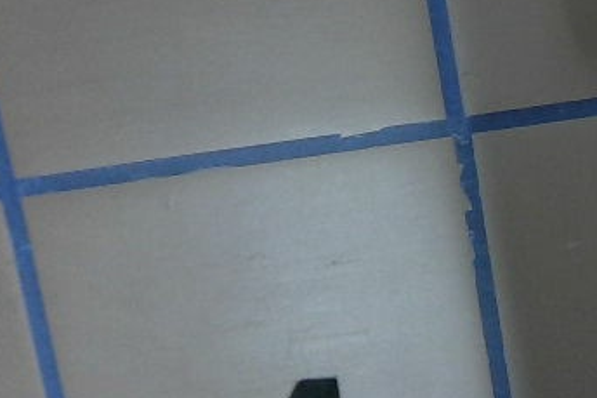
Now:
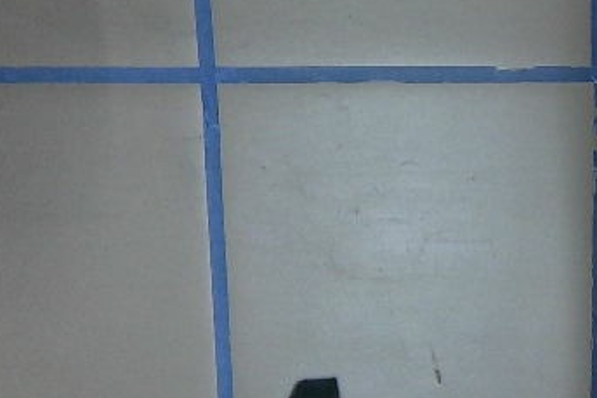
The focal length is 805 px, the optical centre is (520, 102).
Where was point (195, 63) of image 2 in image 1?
out of view
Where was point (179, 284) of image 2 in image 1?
out of view
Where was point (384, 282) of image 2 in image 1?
[250, 395]
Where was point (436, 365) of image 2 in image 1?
out of view
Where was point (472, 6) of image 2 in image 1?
[302, 70]
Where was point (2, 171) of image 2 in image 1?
out of view
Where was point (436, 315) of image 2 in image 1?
out of view
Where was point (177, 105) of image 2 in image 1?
out of view
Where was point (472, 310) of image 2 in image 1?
out of view
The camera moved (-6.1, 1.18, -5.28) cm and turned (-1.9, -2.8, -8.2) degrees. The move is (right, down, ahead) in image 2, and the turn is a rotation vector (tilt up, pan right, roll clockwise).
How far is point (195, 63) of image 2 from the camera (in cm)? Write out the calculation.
Match in image 1: out of view, so can't triangulate
Depth ≈ 49.1 cm
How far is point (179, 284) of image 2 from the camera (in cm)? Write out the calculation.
Match in image 1: out of view, so can't triangulate
Depth ≈ 51.1 cm
